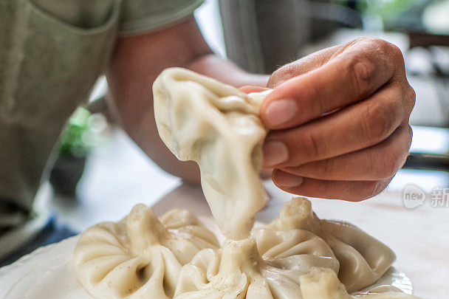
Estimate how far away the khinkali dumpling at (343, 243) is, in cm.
50.8
